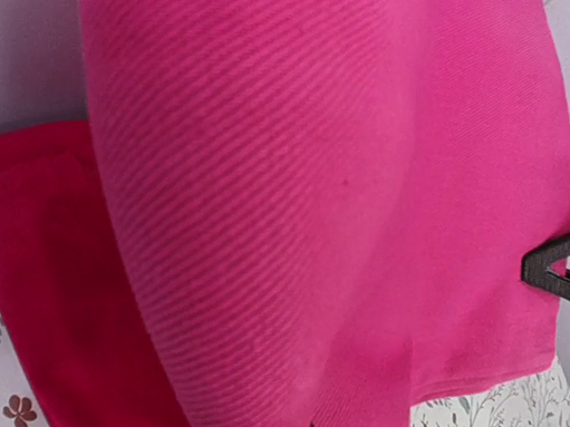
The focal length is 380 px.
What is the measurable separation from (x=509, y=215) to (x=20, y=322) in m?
0.243

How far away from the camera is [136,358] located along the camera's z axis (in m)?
0.164

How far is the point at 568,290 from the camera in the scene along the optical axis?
0.172 m

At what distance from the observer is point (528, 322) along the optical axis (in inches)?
7.20

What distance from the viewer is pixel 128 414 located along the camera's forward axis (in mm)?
149

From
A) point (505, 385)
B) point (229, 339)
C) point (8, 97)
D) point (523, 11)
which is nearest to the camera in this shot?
point (229, 339)

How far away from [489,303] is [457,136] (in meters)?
0.094

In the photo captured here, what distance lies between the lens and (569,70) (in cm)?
44.3

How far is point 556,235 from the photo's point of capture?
0.586ft

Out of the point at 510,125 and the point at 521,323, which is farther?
the point at 521,323

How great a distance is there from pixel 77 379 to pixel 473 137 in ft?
0.674

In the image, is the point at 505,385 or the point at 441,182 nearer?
the point at 441,182

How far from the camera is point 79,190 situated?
18.3cm

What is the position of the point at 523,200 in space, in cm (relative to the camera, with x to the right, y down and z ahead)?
(12.0, -0.7, 16.6)

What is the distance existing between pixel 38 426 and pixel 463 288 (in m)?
0.215

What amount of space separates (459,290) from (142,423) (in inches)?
6.41

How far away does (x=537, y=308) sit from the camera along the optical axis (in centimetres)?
18.4

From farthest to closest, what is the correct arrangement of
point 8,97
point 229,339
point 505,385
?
point 505,385, point 8,97, point 229,339

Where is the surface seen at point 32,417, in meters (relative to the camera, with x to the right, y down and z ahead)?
(-0.118, 0.097, 0.134)

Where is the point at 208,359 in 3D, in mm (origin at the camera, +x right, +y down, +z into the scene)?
(-11, 21, 51)

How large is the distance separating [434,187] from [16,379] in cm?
20.8

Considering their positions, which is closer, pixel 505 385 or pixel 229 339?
pixel 229 339

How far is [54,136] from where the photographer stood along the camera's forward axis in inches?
7.47
